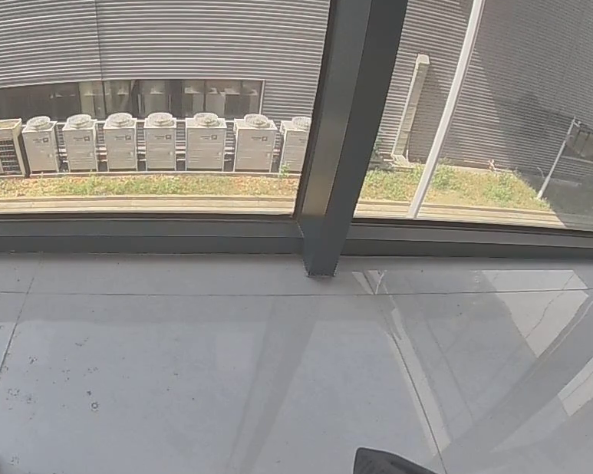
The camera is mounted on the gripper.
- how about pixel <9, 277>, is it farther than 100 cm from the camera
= No
